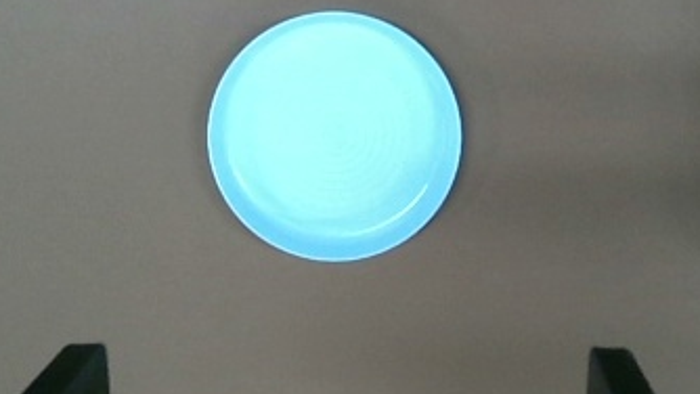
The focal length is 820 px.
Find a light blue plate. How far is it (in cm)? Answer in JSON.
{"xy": [334, 139], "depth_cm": 61.0}
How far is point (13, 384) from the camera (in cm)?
63.2
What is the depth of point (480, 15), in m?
0.61
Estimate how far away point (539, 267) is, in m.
0.63
